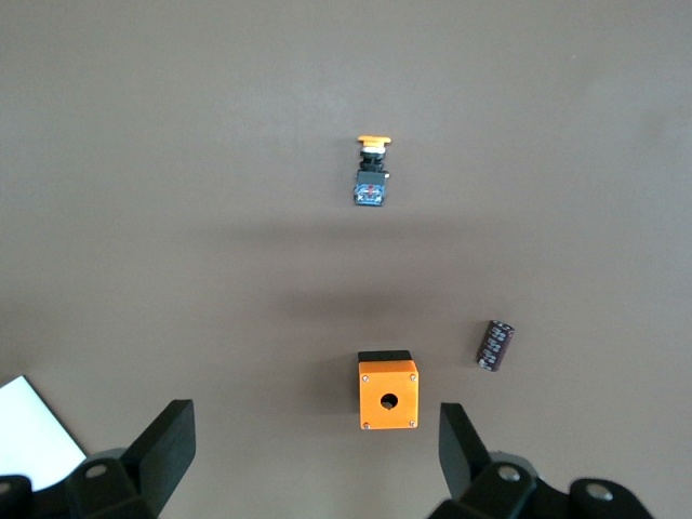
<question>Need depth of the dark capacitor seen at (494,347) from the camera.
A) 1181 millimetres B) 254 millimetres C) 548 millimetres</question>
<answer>C) 548 millimetres</answer>
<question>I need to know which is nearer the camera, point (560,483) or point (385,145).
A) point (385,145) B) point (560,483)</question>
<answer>A) point (385,145)</answer>
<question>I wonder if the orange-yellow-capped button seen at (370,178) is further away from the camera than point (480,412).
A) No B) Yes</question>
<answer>A) No</answer>
